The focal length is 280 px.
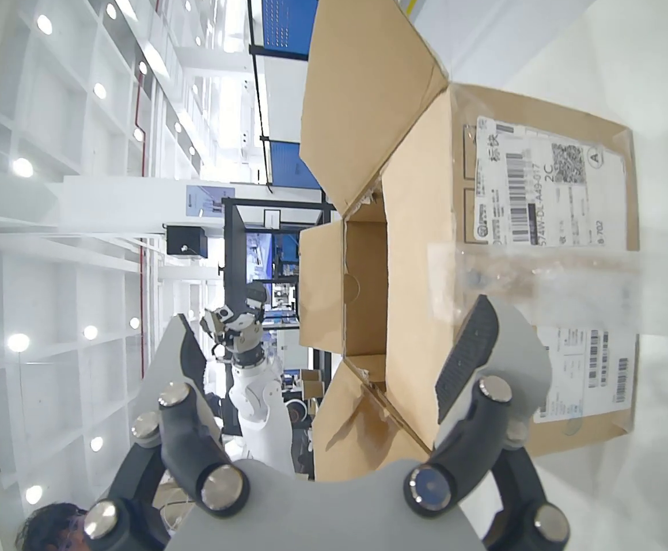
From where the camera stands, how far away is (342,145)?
309 millimetres

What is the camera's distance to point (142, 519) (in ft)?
0.20

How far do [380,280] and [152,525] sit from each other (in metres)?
0.41

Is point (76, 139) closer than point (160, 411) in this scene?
No

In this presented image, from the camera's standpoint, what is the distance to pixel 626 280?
0.17 meters

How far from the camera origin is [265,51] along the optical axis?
220.7cm

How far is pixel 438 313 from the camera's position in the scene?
17.1 centimetres

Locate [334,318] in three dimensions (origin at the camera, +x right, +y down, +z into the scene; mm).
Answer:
(-1, 78, 456)

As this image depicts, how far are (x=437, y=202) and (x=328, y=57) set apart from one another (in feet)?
0.53

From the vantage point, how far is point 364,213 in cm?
40.2

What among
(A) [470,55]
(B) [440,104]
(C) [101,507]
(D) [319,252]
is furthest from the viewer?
(A) [470,55]

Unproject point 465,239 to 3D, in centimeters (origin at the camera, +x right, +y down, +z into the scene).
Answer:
(7.5, -1.9, 15.8)

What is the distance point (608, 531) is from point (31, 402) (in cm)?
484.9

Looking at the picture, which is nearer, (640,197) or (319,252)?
(640,197)

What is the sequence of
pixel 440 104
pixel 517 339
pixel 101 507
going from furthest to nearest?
pixel 440 104 > pixel 517 339 > pixel 101 507

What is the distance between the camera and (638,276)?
17.6cm

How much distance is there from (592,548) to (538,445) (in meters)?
0.17

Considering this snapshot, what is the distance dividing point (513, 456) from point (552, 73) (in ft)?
1.15

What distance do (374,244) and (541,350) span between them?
379mm

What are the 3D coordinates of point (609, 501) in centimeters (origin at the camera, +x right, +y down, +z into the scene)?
(22.9, 18.7, 19.6)

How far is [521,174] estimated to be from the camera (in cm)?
16.6

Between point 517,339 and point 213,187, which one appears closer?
point 517,339

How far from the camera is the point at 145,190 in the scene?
11.716 feet
